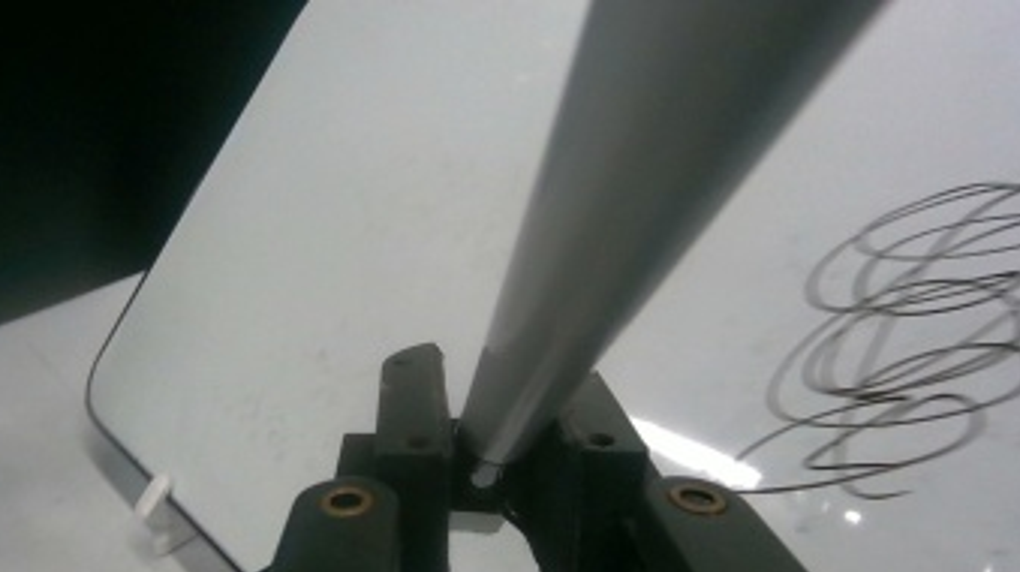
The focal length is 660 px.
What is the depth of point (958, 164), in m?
0.17
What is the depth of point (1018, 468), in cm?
14.5
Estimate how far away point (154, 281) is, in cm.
37.2
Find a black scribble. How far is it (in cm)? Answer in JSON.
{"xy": [943, 275], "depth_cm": 16.5}
